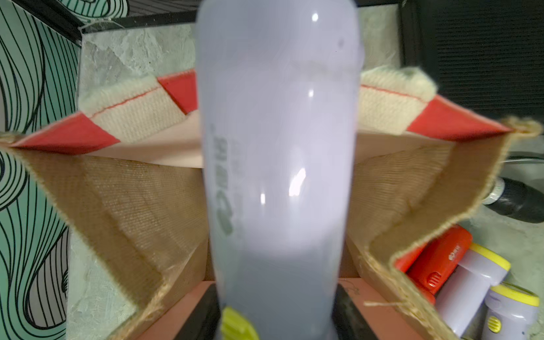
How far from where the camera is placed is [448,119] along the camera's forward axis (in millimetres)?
103

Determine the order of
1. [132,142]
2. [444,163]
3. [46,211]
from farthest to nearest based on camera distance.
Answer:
[46,211] → [132,142] → [444,163]

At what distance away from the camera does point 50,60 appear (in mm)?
376

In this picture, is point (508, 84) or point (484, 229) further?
point (484, 229)

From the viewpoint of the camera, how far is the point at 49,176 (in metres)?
0.111

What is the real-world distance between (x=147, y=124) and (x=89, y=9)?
430 mm

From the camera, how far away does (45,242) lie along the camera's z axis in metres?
0.363

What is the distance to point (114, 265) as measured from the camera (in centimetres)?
11.0

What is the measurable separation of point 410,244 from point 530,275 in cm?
35.9

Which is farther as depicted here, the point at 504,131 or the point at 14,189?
the point at 14,189

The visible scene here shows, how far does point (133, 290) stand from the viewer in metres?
0.108

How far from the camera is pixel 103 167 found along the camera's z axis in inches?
5.88

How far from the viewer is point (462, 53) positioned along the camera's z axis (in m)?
0.264

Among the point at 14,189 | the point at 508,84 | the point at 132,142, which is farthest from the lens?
the point at 14,189

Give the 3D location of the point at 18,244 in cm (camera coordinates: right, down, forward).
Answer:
(-37.4, 10.3, 33.3)

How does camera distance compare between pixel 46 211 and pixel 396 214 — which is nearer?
pixel 396 214

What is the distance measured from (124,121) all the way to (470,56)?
1.207ft

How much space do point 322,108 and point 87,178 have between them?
0.145 m

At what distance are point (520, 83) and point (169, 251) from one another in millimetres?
406

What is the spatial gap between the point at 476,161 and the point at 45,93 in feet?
1.812

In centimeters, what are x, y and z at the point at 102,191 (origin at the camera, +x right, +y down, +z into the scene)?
(-10.3, 1.2, 13.7)

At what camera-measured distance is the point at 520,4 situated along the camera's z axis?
262 mm

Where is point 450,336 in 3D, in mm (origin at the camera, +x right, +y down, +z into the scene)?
(83, 73, 102)
